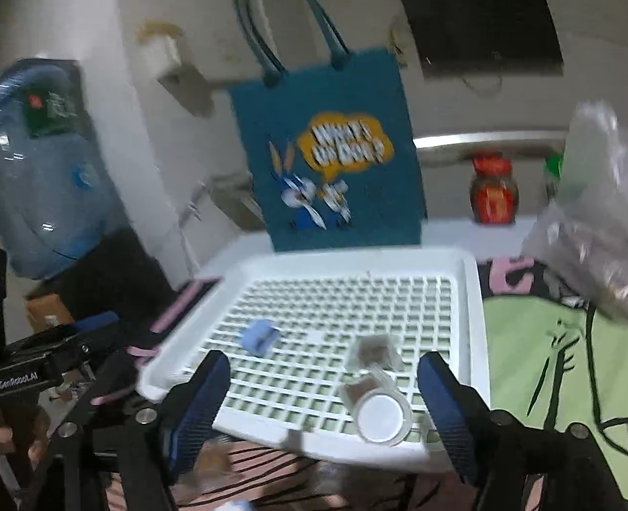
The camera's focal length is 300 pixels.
Operator: Which is farther away in this picture, the spot at column 467, row 358 or the spot at column 328, row 495?
Robot: spot at column 467, row 358
Operator: How far back from the lens is the spot at column 471, row 217? Use centimeters.
Robot: 47
Operator: I'd like the distance from the camera to the spot at column 165, row 125. Use centimeters.
Robot: 50
Operator: How far off is the spot at column 438, row 383 from whoever took this picture? Use centimeters.
Robot: 9
Operator: Need depth of the spot at column 79, row 414 from the camera. Use centimeters.
Robot: 26
Operator: Compute the depth of the spot at column 543, row 119 in camera coordinates. Use centimeters.
Robot: 108
